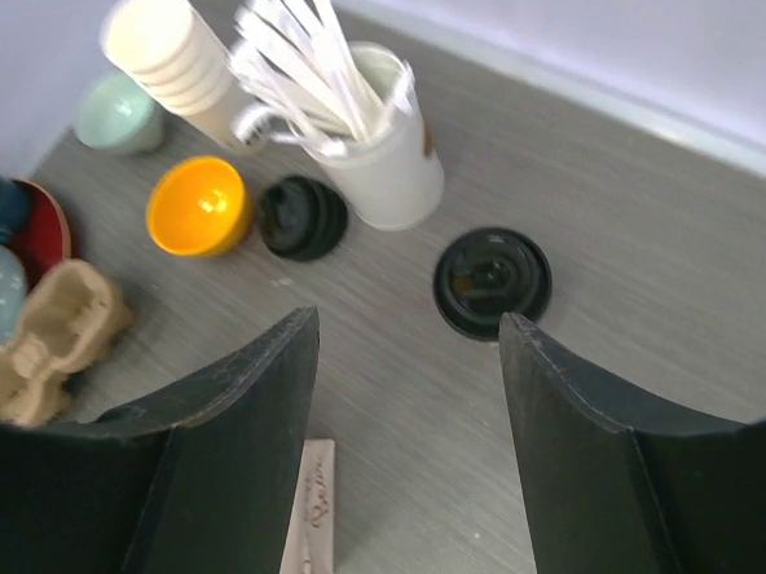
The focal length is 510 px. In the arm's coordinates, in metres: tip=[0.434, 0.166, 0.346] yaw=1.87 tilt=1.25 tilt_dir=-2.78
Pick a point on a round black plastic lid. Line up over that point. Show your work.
Round black plastic lid: at (493, 273)
Where the gripper would land: (486, 415)
Gap right in the picture ≈ 0.018 m
Gap up in the picture ≈ 0.090 m
Picture right, in the arm's axes = (cos(yaw), sin(yaw)) = (cos(1.87), sin(1.87)) = (-0.295, 0.956)
Picture up, in the arm's axes = (-sin(yaw), cos(yaw)) = (-0.956, -0.295)
Move = gap right * picture right + gap up * picture up = 0.018 * (-0.295, 0.956) + 0.090 * (-0.956, -0.295) = (-0.091, -0.009) m
Goal = tip + move = (0.434, 0.166) + (-0.091, -0.009) = (0.343, 0.157) m
Length of the move = sqrt((-0.091)^2 + (-0.009)^2) = 0.091 m
Lined up already (within 0.02 m)? 0.091 >= 0.02, so no
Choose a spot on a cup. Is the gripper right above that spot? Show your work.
Cup: at (390, 176)
Where the gripper would land: (486, 415)
Gap right in the picture ≈ -0.067 m
Gap up in the picture ≈ 0.193 m
Picture right, in the arm's axes = (cos(yaw), sin(yaw)) = (cos(1.87), sin(1.87)) = (-0.295, 0.956)
Picture up, in the arm's axes = (-sin(yaw), cos(yaw)) = (-0.956, -0.295)
Move = gap right * picture right + gap up * picture up = -0.067 * (-0.295, 0.956) + 0.193 * (-0.956, -0.295) = (-0.165, -0.121) m
Goal = tip + move = (0.434, 0.166) + (-0.165, -0.121) = (0.269, 0.045) m
Length of the move = sqrt((-0.165)^2 + (-0.121)^2) = 0.205 m
Lined up (within 0.02 m)? 0.205 >= 0.02, so no
